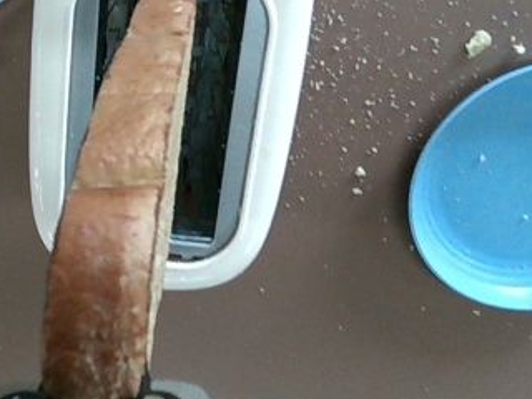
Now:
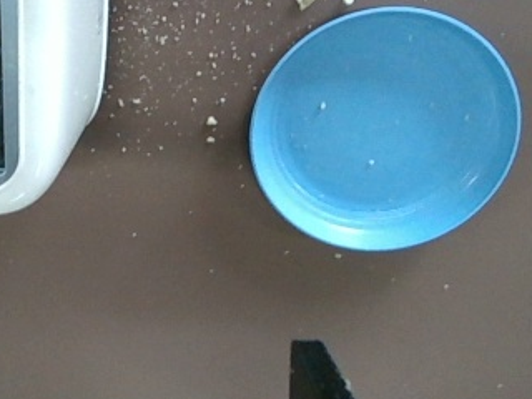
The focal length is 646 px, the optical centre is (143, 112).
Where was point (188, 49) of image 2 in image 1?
[344, 95]
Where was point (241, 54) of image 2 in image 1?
[400, 102]
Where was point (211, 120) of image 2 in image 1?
[360, 170]
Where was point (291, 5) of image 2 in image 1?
[458, 53]
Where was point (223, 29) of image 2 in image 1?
[384, 75]
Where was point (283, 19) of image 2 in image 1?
[448, 67]
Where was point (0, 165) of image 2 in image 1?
[206, 234]
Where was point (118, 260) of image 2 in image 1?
[241, 316]
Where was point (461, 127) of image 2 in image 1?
out of view
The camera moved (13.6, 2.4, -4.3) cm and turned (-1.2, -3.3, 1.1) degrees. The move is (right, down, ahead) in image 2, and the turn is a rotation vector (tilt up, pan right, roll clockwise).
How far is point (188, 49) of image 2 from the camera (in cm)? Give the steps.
Match in image 1: (344, 95)
Lens distortion: small
Corrected for the turn = (344, 95) rotated by (1.2, 3.3, -1.1) degrees = (385, 77)
Shift in x = 385 − 188 = 197 px
Pixels from centre = 385 − 143 = 242 px
Depth = (focal length × move right − pixels from centre × move ahead) / shift = (646 × 13.6 − 242 × (-4.3)) / 197 = (8785.6 − (-1040.6)) / 197 = 9826.2 / 197 = 49.9 cm
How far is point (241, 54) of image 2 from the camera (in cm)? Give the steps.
Match in image 1: (400, 102)
Lens distortion: small
Corrected for the turn = (400, 102) rotated by (1.2, 3.3, -1.1) degrees = (444, 83)
Shift in x = 444 − 241 = 203 px
Pixels from centre = 444 − 143 = 301 px
Depth = (focal length × move right − pixels from centre × move ahead) / shift = (646 × 13.6 − 301 × (-4.3)) / 203 = (8785.6 − (-1294.3)) / 203 = 10079.9 / 203 = 49.7 cm
